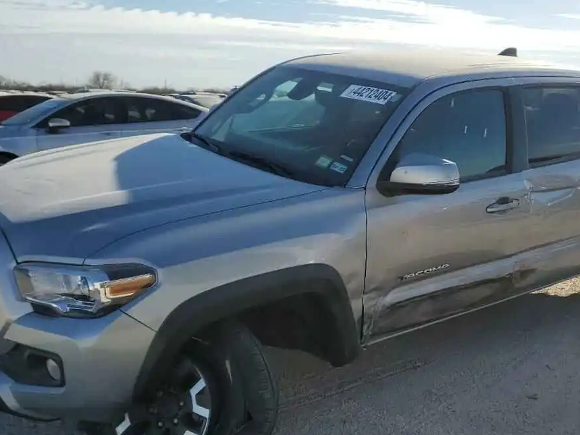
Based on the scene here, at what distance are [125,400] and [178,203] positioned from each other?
0.87 m

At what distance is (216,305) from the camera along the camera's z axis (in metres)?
3.05

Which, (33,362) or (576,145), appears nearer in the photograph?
(33,362)

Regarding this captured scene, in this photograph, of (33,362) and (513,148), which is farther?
(513,148)

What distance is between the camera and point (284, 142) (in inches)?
159

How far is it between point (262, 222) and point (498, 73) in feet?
6.36

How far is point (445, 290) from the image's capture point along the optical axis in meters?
3.98

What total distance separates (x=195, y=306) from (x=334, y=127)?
143 cm

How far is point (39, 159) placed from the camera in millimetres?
4236

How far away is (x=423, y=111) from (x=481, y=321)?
2.08 metres

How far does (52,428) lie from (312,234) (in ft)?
5.50

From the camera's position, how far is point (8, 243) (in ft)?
9.92

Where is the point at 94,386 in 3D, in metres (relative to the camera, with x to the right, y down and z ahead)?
(-0.76, 0.66, 2.90)

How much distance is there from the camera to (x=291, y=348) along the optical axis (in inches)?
145

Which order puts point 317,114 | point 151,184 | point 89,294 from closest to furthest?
point 89,294
point 151,184
point 317,114

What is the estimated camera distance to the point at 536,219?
4.33 metres

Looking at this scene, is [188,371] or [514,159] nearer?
[188,371]

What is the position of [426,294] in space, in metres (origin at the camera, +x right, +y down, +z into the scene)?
(0.73, 0.41, 3.90)

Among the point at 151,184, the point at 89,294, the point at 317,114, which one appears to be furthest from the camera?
the point at 317,114

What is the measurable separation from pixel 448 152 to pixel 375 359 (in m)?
1.46

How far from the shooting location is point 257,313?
3.40 meters

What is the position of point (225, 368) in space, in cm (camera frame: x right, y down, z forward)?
(-28, 65, 318)

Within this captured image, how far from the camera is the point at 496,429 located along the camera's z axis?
3.81 meters
